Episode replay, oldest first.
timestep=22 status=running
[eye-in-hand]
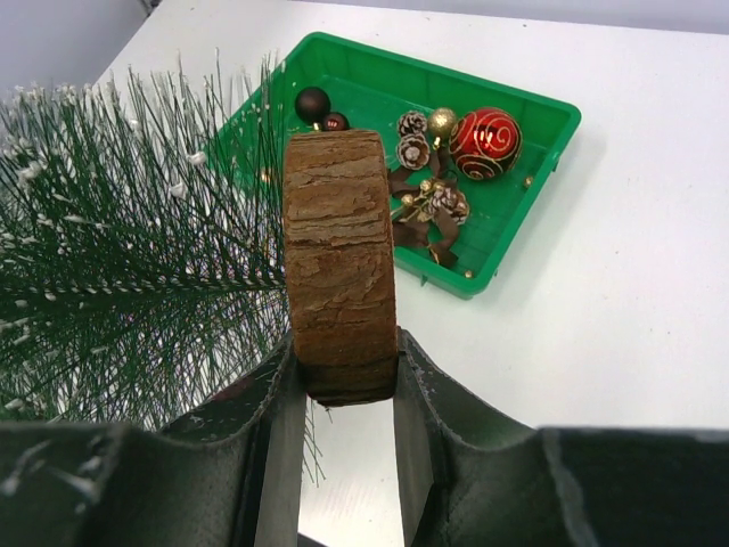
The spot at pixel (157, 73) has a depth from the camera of 71.7cm.
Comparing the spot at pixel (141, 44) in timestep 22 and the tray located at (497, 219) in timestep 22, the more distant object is the spot at pixel (141, 44) in timestep 22.
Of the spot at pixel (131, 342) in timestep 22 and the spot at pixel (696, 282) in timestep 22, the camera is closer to the spot at pixel (131, 342) in timestep 22.
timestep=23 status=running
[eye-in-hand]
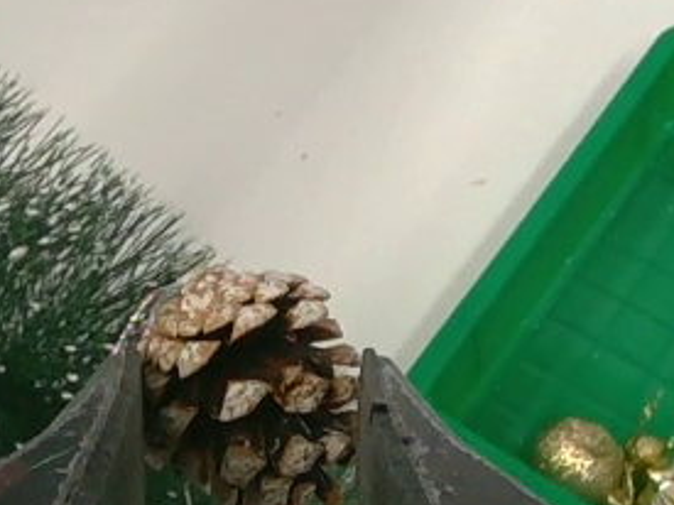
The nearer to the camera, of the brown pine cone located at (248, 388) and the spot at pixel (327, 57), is the brown pine cone located at (248, 388).
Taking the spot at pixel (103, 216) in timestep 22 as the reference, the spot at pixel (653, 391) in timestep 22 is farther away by 25.4cm.
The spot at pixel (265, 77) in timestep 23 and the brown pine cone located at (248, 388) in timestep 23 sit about 45.5cm from each other.
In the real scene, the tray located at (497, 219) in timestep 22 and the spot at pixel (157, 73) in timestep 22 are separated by 59.5cm, point to point.
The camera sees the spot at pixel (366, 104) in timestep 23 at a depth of 55.0cm.
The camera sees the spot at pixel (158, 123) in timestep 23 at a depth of 56.0cm.
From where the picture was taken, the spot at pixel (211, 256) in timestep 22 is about 14.9cm away.
